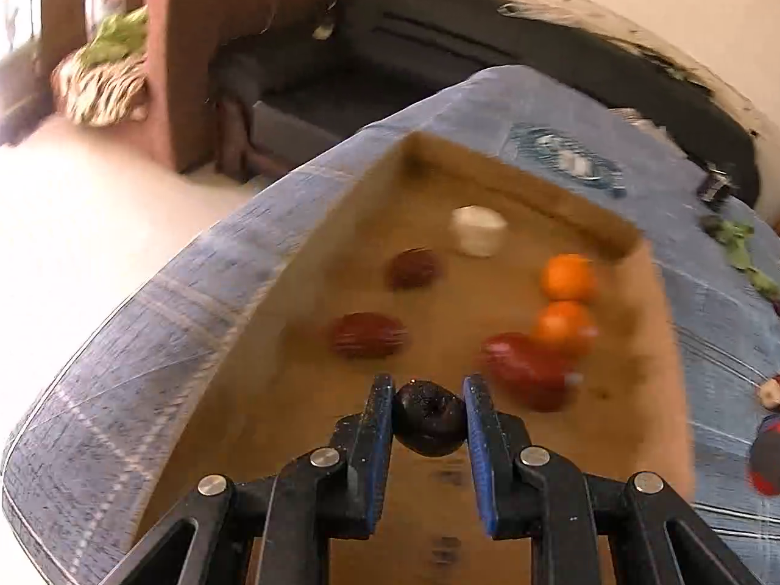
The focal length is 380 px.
Suppose the red pepper-like fruit seen at (524,368) gets flicked horizontally so it crosses the whole picture before leaving. Does it go right or left? Return JSON. -> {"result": "left"}
Would it be incorrect to say the dark plum sits farther from the lens than the red pepper-like fruit seen at (524,368)? Return JSON. -> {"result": "yes"}
Hit the red pepper-like fruit seen at (524,368) sideways toward the farthest side edge of the frame. Which way is that, right or left? Return JSON. -> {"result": "left"}
